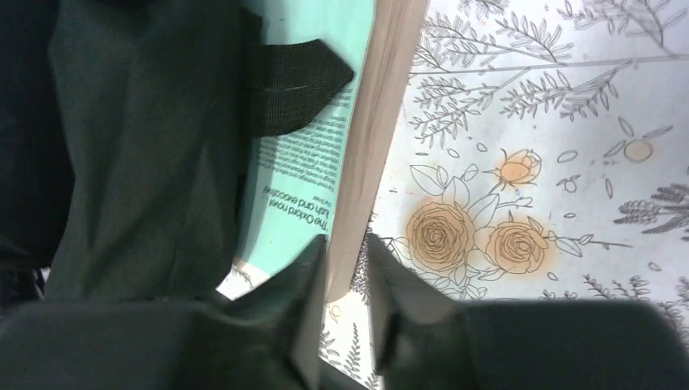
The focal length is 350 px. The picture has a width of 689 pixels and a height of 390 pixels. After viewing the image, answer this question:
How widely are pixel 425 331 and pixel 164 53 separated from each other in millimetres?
170

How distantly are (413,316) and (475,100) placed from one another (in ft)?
0.51

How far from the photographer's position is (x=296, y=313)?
0.08 metres

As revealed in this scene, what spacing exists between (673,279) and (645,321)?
15.0 cm

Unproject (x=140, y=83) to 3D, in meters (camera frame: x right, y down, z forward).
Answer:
(-0.095, -0.053, 0.159)

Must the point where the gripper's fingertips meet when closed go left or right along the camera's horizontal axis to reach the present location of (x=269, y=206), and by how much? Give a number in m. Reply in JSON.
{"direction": "left", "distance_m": 0.046}

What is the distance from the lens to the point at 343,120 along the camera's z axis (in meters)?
0.18

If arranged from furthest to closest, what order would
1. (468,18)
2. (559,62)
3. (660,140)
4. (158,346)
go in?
(468,18) → (559,62) → (660,140) → (158,346)

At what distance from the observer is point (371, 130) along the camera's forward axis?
0.19m

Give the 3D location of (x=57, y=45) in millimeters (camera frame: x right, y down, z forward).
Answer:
(-137, -72, 164)

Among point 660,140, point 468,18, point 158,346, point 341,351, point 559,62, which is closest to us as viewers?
point 158,346

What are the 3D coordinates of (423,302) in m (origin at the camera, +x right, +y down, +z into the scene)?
(0.017, 0.023, 0.078)

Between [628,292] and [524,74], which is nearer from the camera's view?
[628,292]

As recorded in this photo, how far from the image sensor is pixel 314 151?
0.19m

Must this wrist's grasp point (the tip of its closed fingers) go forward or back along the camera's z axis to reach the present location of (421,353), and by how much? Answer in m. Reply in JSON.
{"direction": "back", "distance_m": 0.099}

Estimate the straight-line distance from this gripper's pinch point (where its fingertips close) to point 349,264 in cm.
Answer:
7.7

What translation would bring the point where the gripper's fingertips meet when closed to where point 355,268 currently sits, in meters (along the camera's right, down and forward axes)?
(0.006, 0.027, 0.082)

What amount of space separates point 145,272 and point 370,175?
133 millimetres

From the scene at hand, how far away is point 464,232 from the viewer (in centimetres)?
19.1

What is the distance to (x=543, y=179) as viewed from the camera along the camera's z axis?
0.17 meters

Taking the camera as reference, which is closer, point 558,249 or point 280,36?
point 558,249

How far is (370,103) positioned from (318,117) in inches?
1.12

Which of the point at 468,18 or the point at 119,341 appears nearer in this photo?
the point at 119,341

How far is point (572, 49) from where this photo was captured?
6.40 inches

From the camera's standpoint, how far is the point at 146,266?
0.608 ft

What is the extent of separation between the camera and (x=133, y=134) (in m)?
0.17

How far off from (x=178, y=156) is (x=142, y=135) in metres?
0.02
